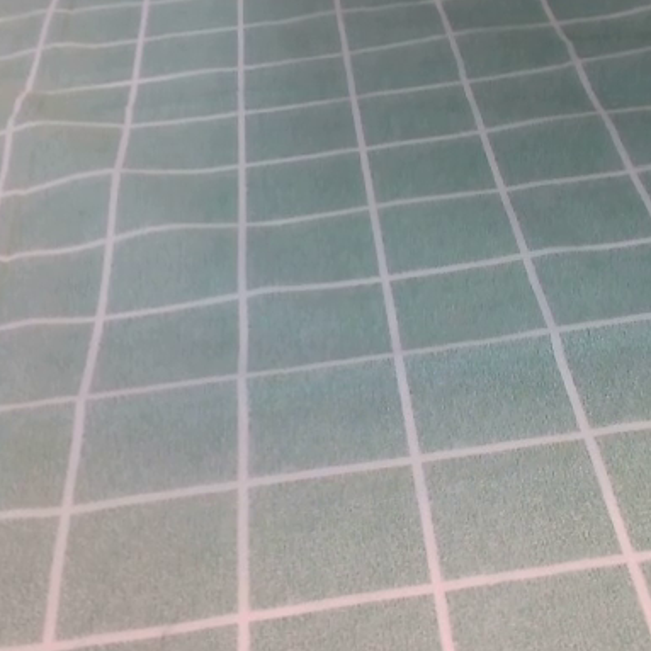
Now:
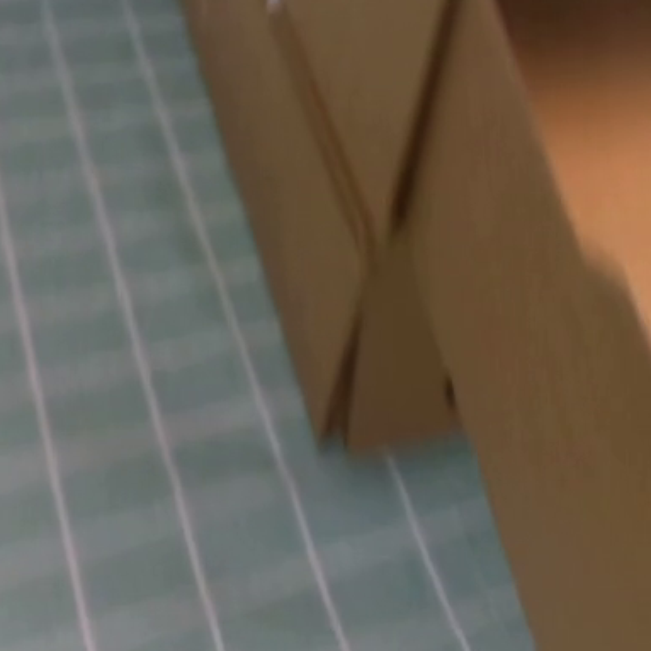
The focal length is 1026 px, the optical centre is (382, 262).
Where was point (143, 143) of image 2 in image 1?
out of view
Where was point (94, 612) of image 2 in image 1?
[490, 121]
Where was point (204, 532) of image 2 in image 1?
[601, 77]
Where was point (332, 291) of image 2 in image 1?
out of view
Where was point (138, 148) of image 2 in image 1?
out of view
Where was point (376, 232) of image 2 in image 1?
out of view
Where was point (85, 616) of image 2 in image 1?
[482, 122]
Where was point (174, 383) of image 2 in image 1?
out of view
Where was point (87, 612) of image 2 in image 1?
[484, 121]
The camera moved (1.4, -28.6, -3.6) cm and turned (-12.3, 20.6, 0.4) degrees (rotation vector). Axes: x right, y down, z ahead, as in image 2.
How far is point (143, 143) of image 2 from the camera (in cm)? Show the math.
In image 1: out of view, so can't triangulate
Estimated depth ~ 58.0 cm
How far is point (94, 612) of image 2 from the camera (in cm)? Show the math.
In image 1: (490, 121)
Lens distortion: small
With the camera's turn undone = (490, 121) rotated by (12.3, -20.6, -0.4) degrees = (107, -124)
Disparity in y = -124 - 612 = -736 px
Pixels from centre = -124 - 262 = -386 px
Depth = (focal length * move down - pixels from centre * move ahead) / disparity = (1026 * (-28.6) - (-386) * (-3.6)) / (-736) = (-29343.6 - 1389.6) / (-736) = -30733.2 / (-736) = 41.8 cm
